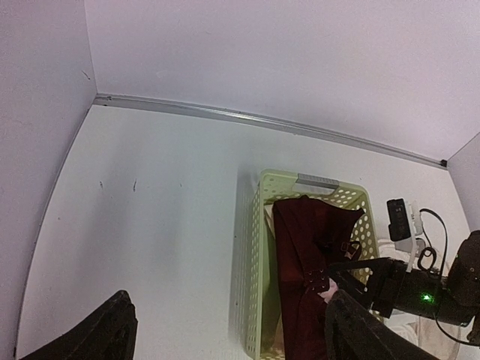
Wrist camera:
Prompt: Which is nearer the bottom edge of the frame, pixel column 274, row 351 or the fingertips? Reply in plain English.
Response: Pixel column 274, row 351 is closer to the bottom edge than the fingertips.

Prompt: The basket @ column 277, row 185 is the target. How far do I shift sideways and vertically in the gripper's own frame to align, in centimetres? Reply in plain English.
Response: Go 7.3 centimeters right and 10.5 centimeters down.

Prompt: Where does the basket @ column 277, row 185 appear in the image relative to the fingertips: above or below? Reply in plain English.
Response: The basket @ column 277, row 185 appears above the fingertips in the image.

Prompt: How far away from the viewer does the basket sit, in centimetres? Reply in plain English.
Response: Around 41.6 centimeters.

